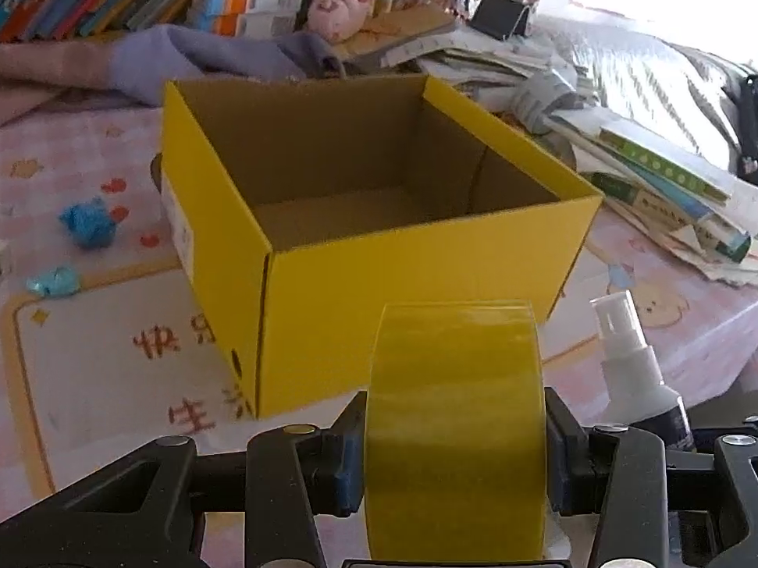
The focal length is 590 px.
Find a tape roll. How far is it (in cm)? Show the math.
Position in the image: (456, 431)
Endpoints: (366, 433), (545, 433)
Size in the image = 545 − 366 = 179 px
True size ≈ 3.6 cm
Depth = focal length × true size / size in the image = 590 × 3.6 / 179 = 11.9 cm
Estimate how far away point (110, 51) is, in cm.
51.7
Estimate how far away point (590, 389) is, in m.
0.41
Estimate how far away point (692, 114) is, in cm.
152.3
